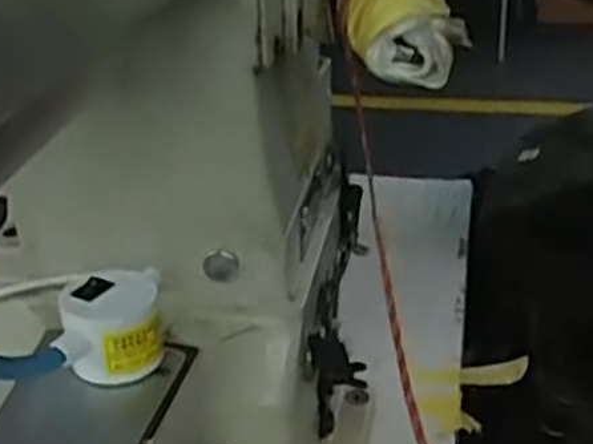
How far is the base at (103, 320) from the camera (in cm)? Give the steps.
Endpoints: (109, 269), (109, 387)
Actual size: about 4.5 cm
Apparent size = 387 - 269 = 118 px
Focal length: about 900 px
Distance = focal length * actual size / apparent size = 900 * 4.5 / 118 = 34.3 cm
